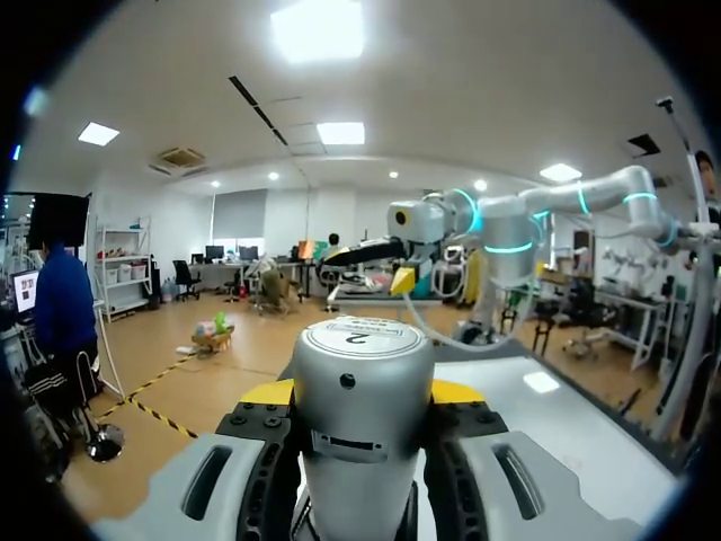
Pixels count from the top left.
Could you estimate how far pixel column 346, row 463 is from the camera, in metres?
About 0.066 m.
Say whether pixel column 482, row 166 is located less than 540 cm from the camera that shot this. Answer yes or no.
Yes.
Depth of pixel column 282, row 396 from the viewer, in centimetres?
About 8.1 cm.
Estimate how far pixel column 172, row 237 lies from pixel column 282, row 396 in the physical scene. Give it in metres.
About 5.560 m.
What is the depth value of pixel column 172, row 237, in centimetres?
About 377.2 cm.
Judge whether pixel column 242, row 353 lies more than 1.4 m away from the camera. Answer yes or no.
Yes.
